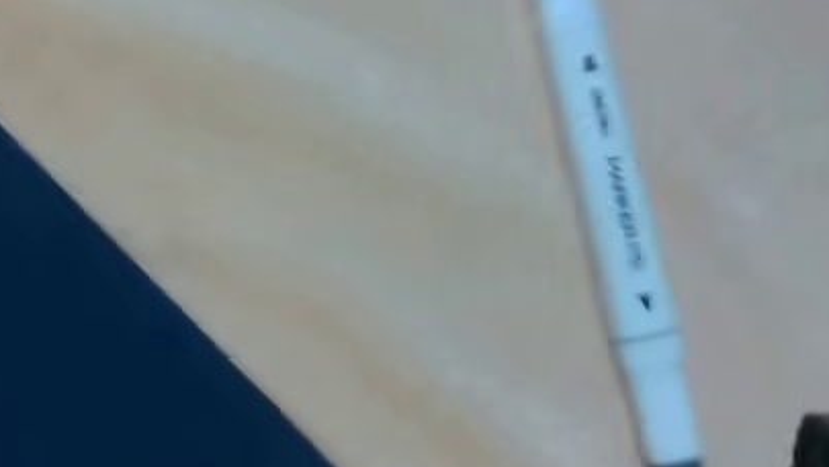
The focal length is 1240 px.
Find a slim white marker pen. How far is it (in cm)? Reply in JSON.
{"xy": [633, 285], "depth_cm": 31.1}
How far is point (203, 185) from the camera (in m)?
0.315
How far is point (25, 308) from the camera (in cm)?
29.3
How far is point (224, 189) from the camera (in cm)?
31.5
